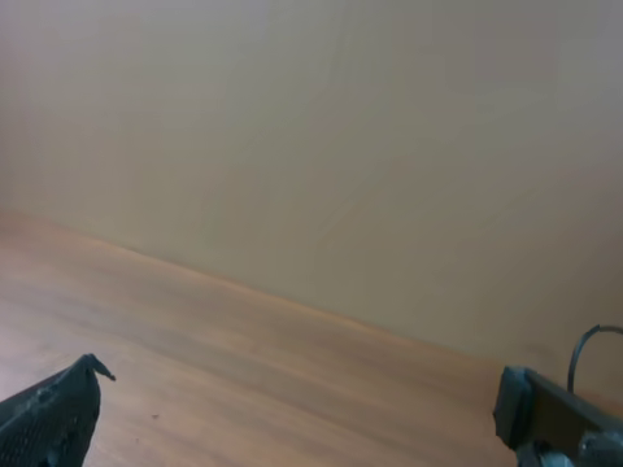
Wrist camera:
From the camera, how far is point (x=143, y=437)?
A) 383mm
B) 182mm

A

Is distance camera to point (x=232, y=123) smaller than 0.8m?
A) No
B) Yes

B

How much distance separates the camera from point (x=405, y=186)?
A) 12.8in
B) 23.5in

B

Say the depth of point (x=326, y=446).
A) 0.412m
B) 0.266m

A

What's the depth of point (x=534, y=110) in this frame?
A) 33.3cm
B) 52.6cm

B

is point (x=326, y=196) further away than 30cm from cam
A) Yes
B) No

A

